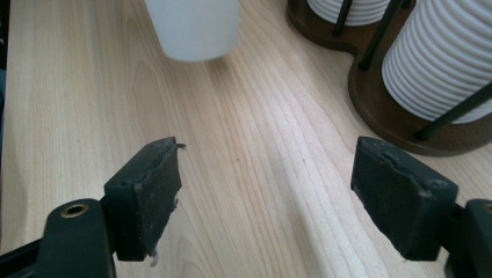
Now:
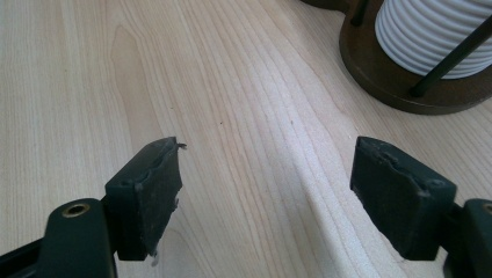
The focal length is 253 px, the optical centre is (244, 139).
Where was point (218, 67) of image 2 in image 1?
[234, 105]
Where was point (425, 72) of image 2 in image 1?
[432, 118]
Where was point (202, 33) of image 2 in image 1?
[218, 70]
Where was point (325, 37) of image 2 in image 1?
[334, 78]
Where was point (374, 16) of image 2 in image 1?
[380, 62]
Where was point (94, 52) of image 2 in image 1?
[117, 87]
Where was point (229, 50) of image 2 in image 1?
[244, 88]
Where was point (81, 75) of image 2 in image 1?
[105, 109]
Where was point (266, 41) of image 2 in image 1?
[279, 80]
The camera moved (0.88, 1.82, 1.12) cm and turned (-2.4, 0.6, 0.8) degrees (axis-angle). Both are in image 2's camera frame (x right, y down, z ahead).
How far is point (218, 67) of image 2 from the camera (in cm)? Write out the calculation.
Same point in image 1: (234, 105)
Lens distortion: small
Without the rotation = (234, 105) rotated by (2.4, -0.6, -0.8) degrees = (231, 94)
Parallax in y = 94 − 67 = 27 px
Pixels from centre = 94 − 139 = -45 px
Depth = (focal length × move down − pixels from centre × move ahead) ÷ parallax = (253 × 1.82 − (-45) × 1.12) ÷ 27 = (460.46 − (-50.4)) ÷ 27 = 510.86 ÷ 27 = 18.9 cm
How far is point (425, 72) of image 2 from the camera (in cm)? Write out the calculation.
Same point in image 1: (432, 118)
Lens distortion: small
Without the rotation = (432, 118) rotated by (2.4, -0.6, -0.8) degrees = (428, 105)
Parallax in y = 105 − 72 = 33 px
Pixels from centre = 105 − 139 = -34 px
Depth = (focal length × move down − pixels from centre × move ahead) ÷ parallax = (253 × 1.82 − (-34) × 1.12) ÷ 33 = (460.46 − (-38.08)) ÷ 33 = 498.54 ÷ 33 = 15.1 cm
